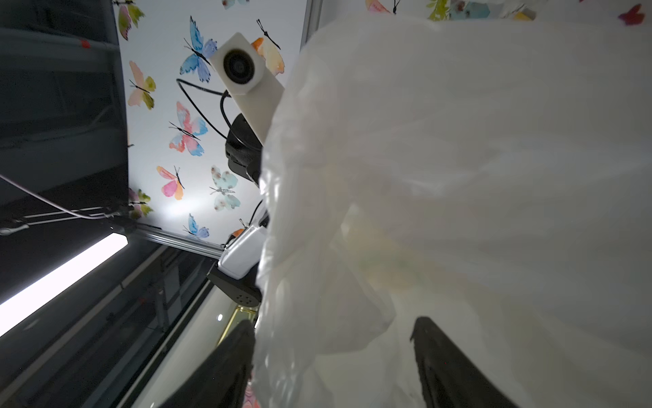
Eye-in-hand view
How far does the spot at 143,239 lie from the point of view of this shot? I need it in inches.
33.6 inches.
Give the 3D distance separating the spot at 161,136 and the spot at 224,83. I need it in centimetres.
75.2 centimetres.
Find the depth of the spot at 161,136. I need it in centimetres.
73.5 centimetres.
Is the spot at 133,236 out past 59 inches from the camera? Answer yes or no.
No.
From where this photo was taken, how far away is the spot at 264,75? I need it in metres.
0.169 metres.
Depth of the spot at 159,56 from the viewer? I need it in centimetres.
64.9 centimetres.
